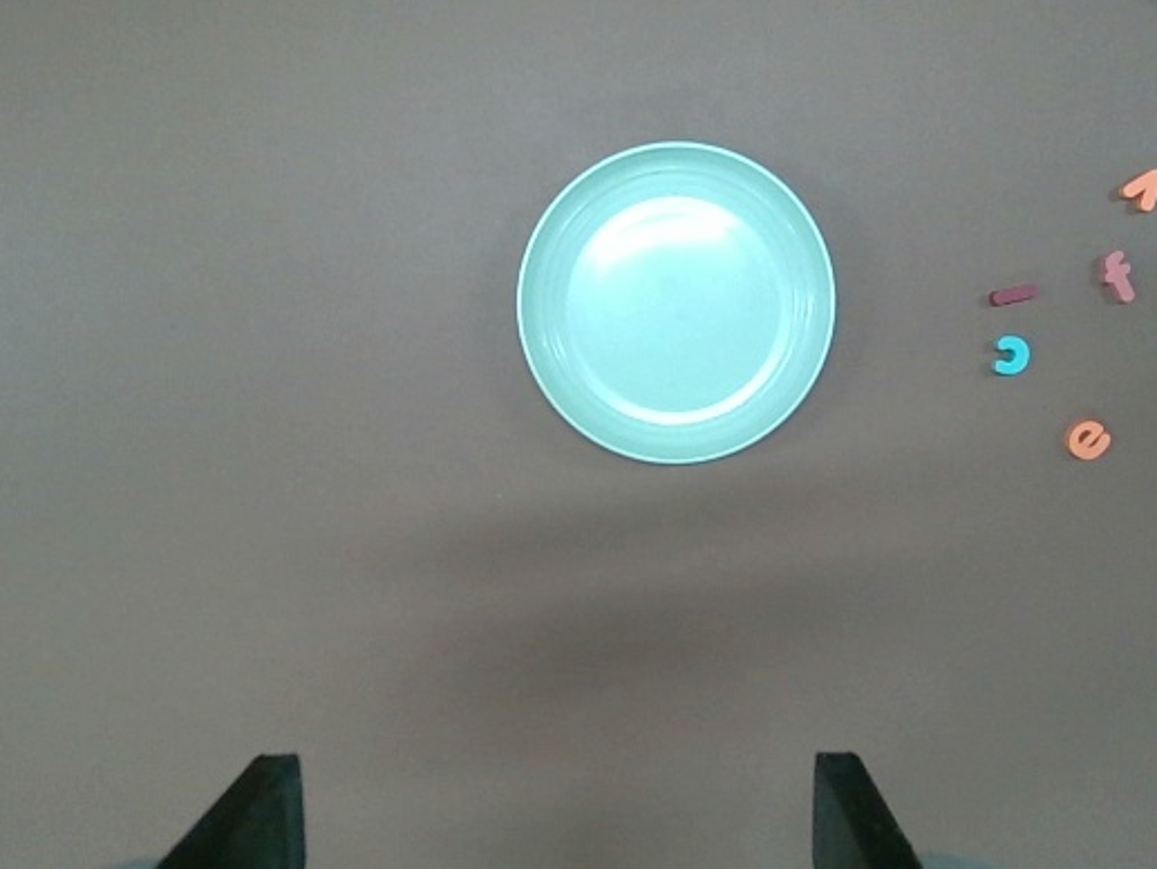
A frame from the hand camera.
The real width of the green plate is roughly 196 mm.
